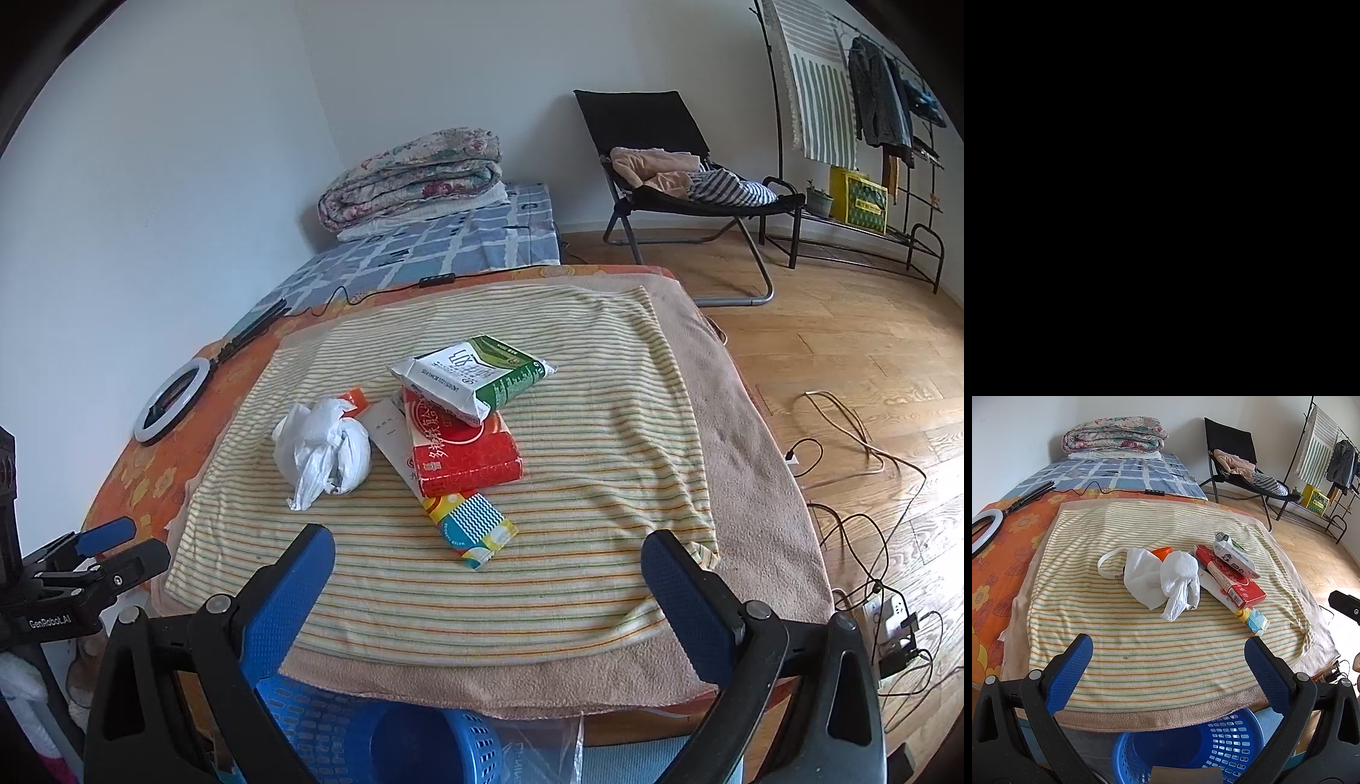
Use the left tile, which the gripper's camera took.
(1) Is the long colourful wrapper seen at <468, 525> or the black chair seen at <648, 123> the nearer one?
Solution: The long colourful wrapper
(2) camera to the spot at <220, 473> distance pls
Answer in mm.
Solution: 370 mm
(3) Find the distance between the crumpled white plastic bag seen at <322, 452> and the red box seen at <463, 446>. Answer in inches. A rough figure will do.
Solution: 5 in
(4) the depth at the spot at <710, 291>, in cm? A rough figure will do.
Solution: 105 cm
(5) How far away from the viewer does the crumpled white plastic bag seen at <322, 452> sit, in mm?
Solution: 292 mm
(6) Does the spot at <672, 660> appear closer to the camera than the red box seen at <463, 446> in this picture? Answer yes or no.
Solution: Yes
